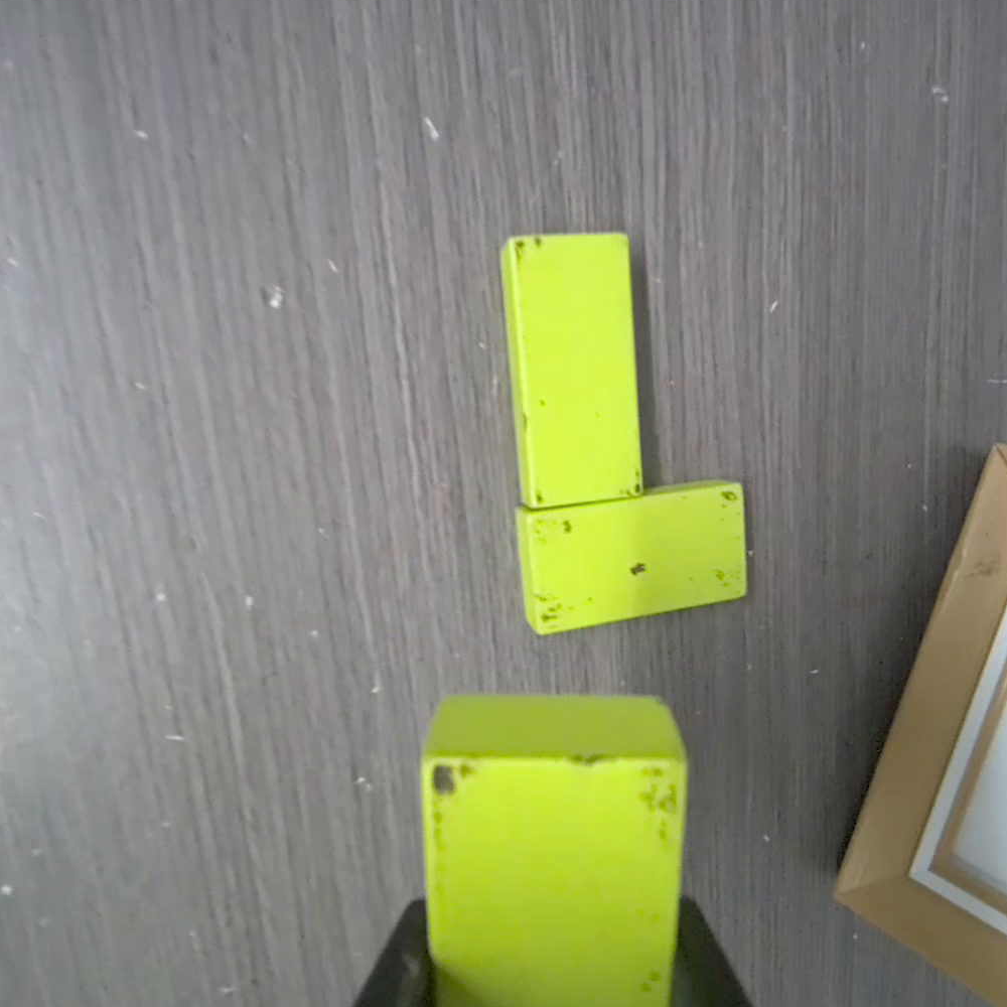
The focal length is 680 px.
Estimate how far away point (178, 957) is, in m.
0.173
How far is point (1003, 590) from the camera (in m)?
0.193
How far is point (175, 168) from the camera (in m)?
0.150
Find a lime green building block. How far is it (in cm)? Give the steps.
Position in the image: (551, 777)
Endpoints: (428, 920), (676, 920)
Size in pixels = 676 − 428 = 248 px
True size ≈ 2.9 cm
Depth = focal length × true size ÷ size in pixels = 680 × 2.9 ÷ 248 = 8.0 cm
